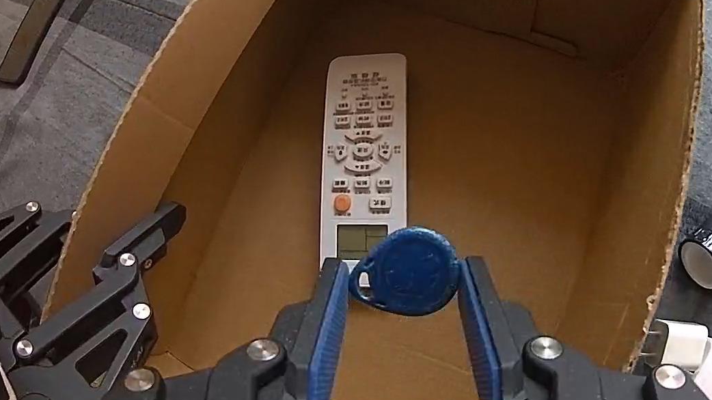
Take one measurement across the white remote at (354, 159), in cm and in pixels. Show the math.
Real size ≈ 4.6 cm
Endpoints: (322, 159), (405, 159)
Apparent size = 405 − 322 = 83 px
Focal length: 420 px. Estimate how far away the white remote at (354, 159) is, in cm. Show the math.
Depth = focal length × real size / apparent size = 420 × 4.6 / 83 = 23.3 cm
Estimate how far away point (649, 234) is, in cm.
13.4
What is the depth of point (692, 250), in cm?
19.6
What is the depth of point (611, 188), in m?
0.207
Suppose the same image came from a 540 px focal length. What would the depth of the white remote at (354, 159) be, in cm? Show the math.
Depth = focal length × real size / apparent size = 540 × 4.6 / 83 = 29.9 cm
